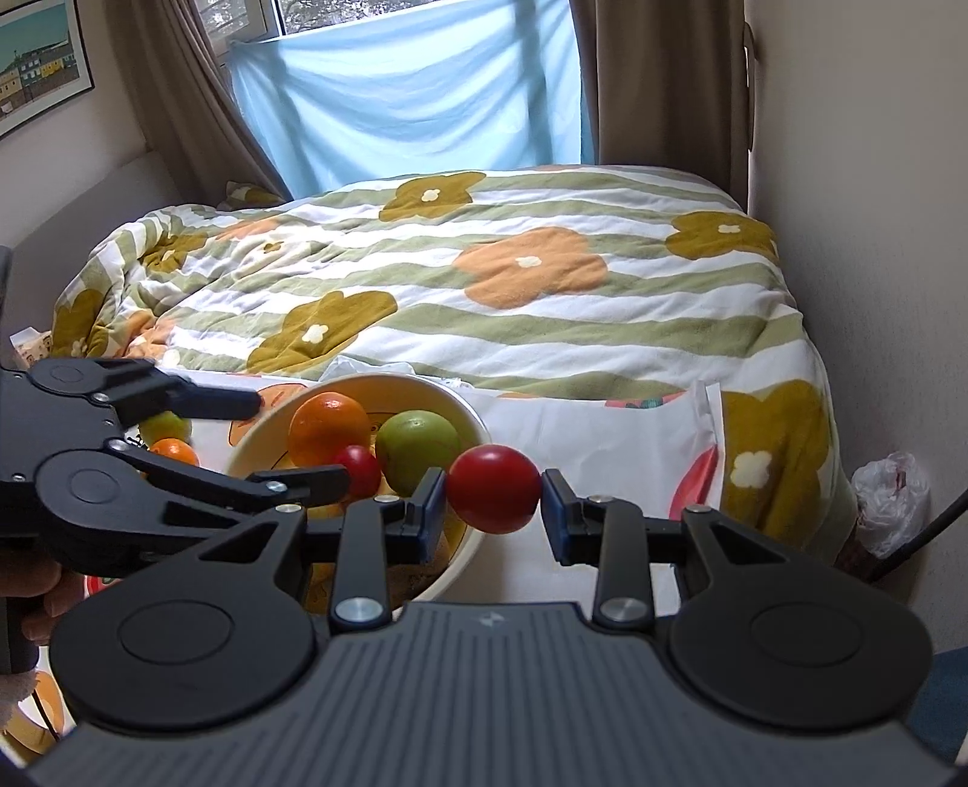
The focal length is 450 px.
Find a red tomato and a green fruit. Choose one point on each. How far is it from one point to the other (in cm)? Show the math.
Red tomato: pixel (492, 482), depth ≈ 13.2 cm
Green fruit: pixel (415, 441), depth ≈ 26.0 cm
Offset in the image plane ≈ 4.5 cm
Depth offset = 26.0 − 13.2 = 12.8 cm
Total distance = √(offset in the image plane² + depth offset²) = √(4.5² + 12.8²) = 13.6 cm
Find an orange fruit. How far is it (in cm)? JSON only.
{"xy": [331, 422], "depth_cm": 27.7}
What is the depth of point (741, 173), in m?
1.092
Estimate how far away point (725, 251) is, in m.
0.734
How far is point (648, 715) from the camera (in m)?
0.037
